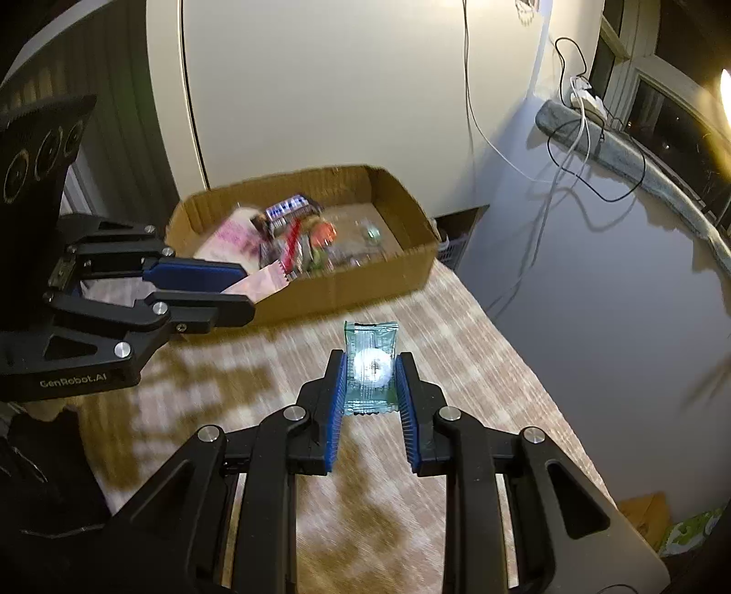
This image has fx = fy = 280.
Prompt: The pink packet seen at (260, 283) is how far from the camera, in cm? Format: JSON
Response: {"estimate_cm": 14.2}

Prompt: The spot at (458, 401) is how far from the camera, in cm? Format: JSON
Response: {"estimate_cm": 21.6}

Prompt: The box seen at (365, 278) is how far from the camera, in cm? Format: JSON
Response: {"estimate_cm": 24.0}

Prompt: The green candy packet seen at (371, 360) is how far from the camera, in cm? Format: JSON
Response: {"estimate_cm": 12.1}

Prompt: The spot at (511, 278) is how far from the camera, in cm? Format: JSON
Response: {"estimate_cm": 68.5}

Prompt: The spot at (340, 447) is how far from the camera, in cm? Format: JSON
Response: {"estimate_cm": 19.1}

